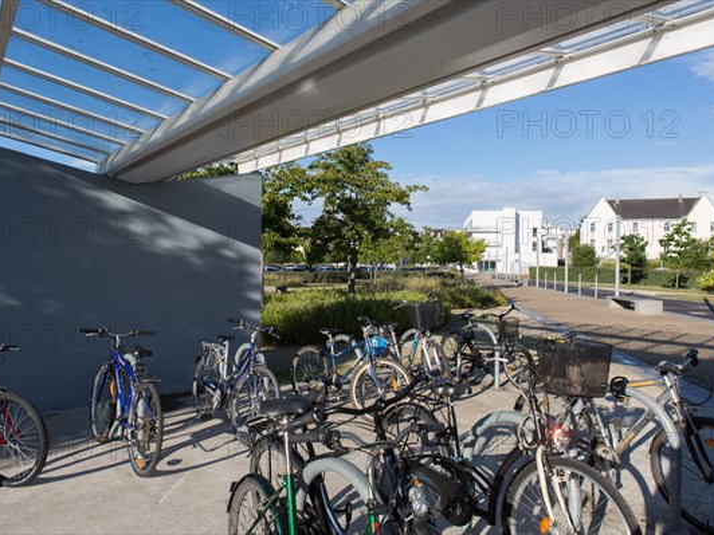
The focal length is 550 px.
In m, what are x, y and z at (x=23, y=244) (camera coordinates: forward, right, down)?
(6.12, -3.68, -0.25)

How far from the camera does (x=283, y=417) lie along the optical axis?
103 inches

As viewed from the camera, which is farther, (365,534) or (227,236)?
(227,236)

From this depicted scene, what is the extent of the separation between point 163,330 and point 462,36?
5.45 m

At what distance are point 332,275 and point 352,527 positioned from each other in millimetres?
41068

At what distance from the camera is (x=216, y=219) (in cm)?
767

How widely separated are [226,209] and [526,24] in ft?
17.8

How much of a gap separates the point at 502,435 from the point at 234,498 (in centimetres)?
226

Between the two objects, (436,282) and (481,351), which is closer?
(481,351)

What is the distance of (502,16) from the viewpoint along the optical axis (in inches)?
118

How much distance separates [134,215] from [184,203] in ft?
2.26

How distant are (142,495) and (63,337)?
3.11 m

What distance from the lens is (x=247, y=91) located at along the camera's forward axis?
435 centimetres

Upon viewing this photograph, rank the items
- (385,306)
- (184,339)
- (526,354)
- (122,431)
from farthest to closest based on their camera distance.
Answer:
(385,306), (184,339), (526,354), (122,431)

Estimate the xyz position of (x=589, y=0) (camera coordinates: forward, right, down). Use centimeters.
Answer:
(288, 121, -139)

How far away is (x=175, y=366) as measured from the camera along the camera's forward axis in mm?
7222

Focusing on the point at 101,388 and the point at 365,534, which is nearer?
the point at 365,534

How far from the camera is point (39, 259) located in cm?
621

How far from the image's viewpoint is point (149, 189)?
7212mm

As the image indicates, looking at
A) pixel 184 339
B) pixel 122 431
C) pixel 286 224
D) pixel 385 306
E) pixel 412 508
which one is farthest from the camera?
pixel 286 224

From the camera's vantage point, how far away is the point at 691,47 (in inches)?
176

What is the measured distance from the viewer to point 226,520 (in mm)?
3553

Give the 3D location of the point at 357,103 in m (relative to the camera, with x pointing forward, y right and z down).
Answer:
(4.48, 0.01, -1.32)
